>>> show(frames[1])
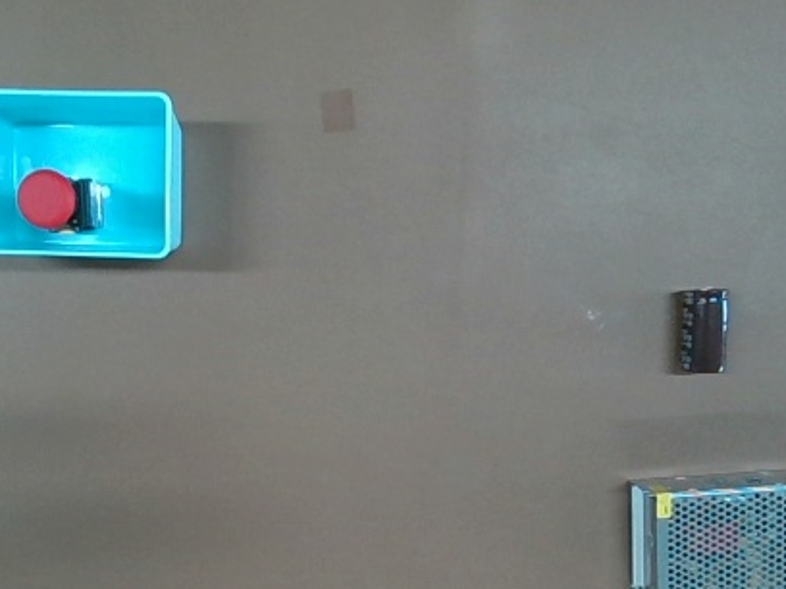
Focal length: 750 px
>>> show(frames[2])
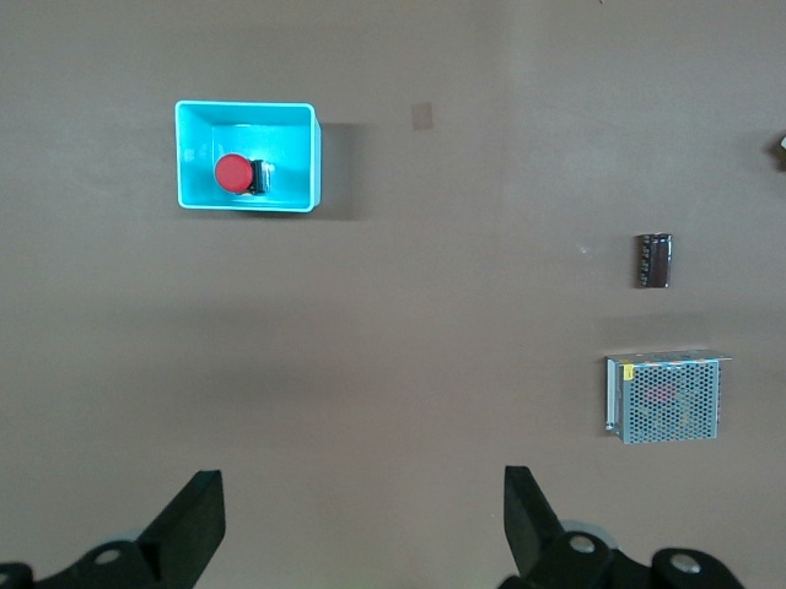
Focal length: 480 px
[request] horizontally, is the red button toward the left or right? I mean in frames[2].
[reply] left
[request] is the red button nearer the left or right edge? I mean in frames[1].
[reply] left
